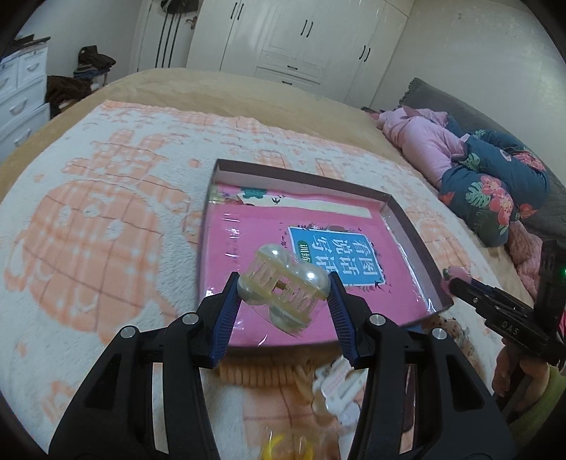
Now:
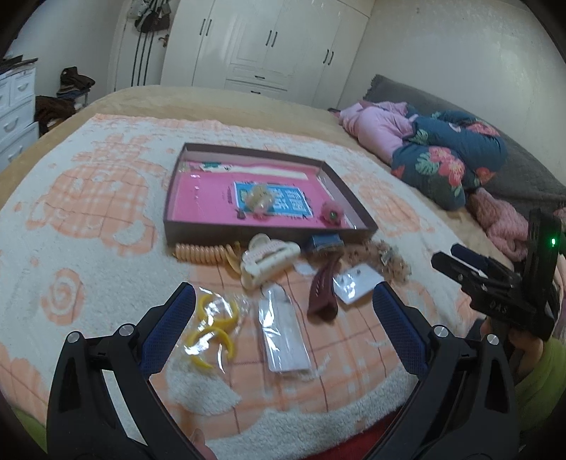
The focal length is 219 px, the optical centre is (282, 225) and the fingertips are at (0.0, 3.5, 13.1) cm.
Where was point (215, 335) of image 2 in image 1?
out of view
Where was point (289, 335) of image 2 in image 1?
out of view
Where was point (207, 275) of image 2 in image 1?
[269, 406]
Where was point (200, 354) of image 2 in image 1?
out of view
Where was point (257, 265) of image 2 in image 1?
[341, 401]
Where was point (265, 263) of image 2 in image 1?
[349, 394]
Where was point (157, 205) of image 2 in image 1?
[179, 272]
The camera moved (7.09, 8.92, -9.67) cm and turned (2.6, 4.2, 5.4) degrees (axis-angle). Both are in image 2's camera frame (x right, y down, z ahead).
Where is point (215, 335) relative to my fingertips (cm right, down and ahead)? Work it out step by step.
In image 1: out of view, so can't triangulate
Depth ≈ 15.7 cm
Right of the camera ≈ -5.5 cm
Down from the camera ≈ 9.1 cm
Offset = (right, down, depth) - fingertips = (-5.5, 9.1, 15.7) - (0.0, 3.5, 13.1) = (-5.5, 5.6, 2.6) cm
Between the fingers? no
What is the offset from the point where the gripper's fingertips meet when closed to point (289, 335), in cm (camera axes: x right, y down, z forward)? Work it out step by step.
In image 1: out of view, so can't triangulate
Depth ≈ 17.3 cm
Right of the camera ≈ 0.6 cm
Down from the camera ≈ 9.6 cm
Offset = (right, down, depth) - fingertips = (0.6, 9.6, 17.3) - (0.0, 3.5, 13.1) = (0.6, 6.1, 4.2) cm
Between the fingers? no
